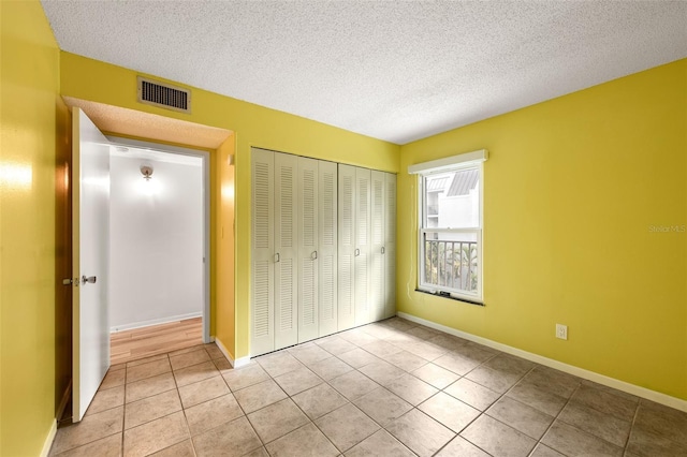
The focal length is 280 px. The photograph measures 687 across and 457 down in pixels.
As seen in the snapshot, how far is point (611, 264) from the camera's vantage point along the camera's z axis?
91.0 inches

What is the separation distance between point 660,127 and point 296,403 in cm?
338

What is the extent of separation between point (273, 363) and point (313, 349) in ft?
1.54

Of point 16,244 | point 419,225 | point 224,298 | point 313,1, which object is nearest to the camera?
point 16,244

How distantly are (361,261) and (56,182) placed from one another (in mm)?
2903

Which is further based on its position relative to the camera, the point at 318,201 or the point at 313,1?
the point at 318,201

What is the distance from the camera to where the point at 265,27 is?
5.67 ft

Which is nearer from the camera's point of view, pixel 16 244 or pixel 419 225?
pixel 16 244

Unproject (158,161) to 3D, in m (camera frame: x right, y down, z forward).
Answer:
(-2.60, -0.94, 3.97)

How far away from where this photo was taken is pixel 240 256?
2.70 m

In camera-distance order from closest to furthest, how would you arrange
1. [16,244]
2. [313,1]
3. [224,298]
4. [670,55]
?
[16,244] < [313,1] < [670,55] < [224,298]

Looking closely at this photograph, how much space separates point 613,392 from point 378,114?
3.14 meters

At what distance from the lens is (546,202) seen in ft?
8.73

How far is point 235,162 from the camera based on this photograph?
267 cm

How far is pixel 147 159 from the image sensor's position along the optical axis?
389cm

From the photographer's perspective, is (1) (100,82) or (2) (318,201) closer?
(1) (100,82)

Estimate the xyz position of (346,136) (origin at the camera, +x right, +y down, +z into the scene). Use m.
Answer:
(0.03, -1.13, 3.48)

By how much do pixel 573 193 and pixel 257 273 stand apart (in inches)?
118

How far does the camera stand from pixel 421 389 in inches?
89.6

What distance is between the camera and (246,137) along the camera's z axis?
2734 millimetres

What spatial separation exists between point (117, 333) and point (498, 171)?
193 inches

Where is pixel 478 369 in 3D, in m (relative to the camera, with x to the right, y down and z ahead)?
(1.23, 1.29, 2.59)

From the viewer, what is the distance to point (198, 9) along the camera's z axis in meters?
1.59
